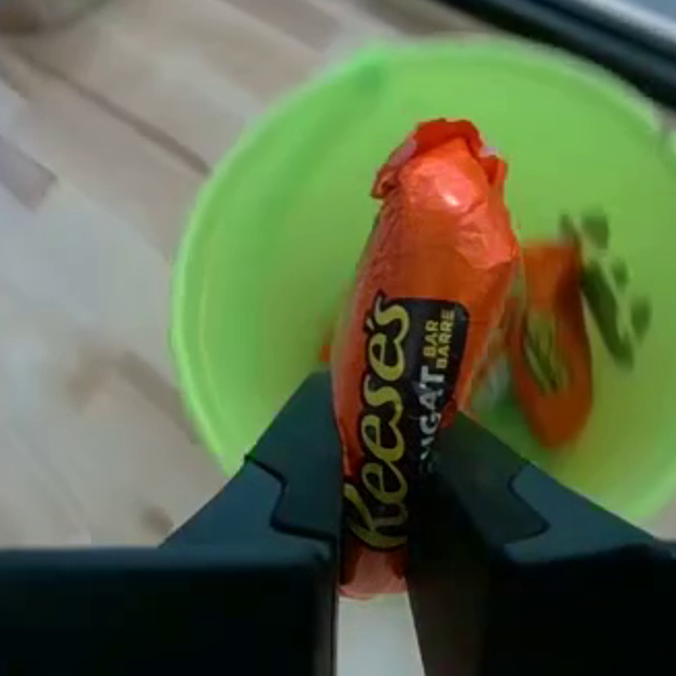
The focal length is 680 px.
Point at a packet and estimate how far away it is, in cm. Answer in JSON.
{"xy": [416, 375], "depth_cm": 7.9}
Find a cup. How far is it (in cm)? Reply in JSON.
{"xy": [284, 242], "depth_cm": 23.4}
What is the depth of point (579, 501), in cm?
6.6
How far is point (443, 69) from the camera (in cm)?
20.1
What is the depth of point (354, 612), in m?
0.26
